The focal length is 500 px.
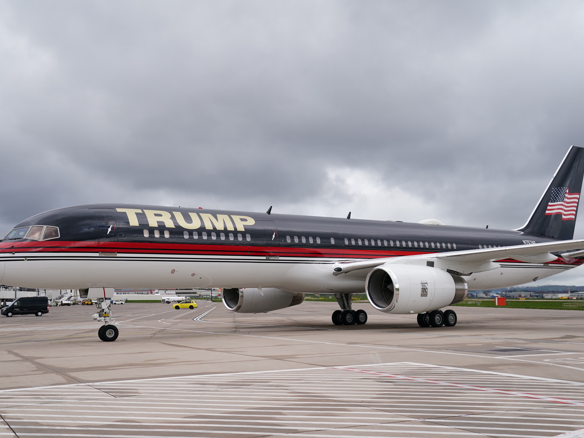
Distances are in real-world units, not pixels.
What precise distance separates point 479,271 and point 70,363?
15915 mm

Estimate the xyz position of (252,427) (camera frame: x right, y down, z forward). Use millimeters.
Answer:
(-406, 2119, 5129)

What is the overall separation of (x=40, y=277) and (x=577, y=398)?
1382cm

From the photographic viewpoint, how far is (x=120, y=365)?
9887mm

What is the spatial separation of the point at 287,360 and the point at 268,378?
240 cm

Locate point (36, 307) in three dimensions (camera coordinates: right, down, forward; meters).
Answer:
(-22.79, 7.88, 44.85)

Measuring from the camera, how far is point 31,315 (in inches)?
1778

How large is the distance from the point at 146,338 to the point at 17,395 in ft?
33.1

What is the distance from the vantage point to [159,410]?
5.90 m

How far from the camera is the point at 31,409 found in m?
6.03

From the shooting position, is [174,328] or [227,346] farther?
[174,328]

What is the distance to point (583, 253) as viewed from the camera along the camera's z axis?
22934mm

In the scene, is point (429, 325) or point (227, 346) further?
point (429, 325)

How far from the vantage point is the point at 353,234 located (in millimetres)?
21224

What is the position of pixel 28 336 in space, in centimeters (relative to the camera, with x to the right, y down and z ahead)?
(-996, 446, 1898)

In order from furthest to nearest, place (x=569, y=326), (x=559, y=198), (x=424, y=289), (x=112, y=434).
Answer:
(x=559, y=198), (x=569, y=326), (x=424, y=289), (x=112, y=434)

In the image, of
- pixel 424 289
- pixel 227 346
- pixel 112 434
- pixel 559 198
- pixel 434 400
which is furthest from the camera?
pixel 559 198

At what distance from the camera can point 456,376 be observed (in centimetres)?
811

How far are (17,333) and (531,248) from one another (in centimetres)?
2065

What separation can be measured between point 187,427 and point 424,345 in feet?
30.0

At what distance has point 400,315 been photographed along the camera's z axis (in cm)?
3209

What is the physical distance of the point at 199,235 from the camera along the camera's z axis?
17.3 m

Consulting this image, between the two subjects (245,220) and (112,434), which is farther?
(245,220)
